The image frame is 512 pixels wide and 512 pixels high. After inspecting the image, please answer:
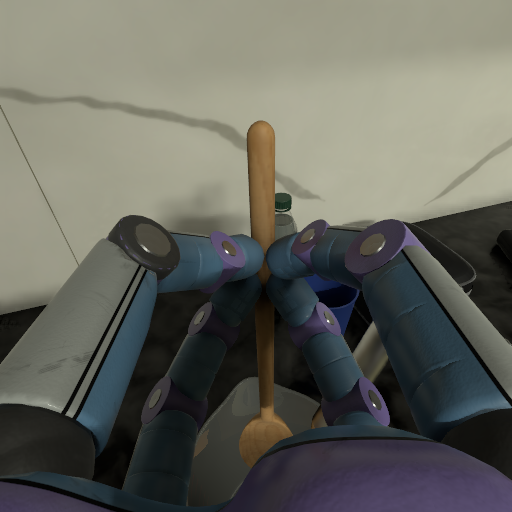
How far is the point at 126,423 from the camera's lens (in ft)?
1.261

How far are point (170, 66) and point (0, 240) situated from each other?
356mm

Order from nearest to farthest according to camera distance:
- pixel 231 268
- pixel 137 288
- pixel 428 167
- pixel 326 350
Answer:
pixel 137 288
pixel 231 268
pixel 326 350
pixel 428 167

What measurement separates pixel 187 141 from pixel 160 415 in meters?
0.416

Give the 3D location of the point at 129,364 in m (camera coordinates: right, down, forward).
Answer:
(-0.027, 0.023, 0.068)

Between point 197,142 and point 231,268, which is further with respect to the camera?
point 197,142

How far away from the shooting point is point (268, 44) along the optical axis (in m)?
0.426

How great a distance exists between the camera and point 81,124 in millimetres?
415

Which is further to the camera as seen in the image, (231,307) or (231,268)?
(231,307)

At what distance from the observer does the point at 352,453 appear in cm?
3.0

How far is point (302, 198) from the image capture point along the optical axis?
587mm

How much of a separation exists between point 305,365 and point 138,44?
1.530 ft

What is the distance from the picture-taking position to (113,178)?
18.35 inches

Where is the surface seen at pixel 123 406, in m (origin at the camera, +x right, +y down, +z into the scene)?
(-0.169, 0.192, 0.401)

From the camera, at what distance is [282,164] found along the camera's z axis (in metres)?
0.535

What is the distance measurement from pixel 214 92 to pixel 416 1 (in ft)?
1.047

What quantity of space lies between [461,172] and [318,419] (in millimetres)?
666

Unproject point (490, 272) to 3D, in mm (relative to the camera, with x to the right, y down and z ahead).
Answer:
(428, 30, 574)

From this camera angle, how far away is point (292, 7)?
1.346 ft

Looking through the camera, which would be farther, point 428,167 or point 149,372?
point 428,167

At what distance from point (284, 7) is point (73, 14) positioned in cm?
25.3

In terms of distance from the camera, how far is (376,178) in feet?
2.009

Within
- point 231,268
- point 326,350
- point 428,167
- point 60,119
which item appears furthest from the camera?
point 428,167
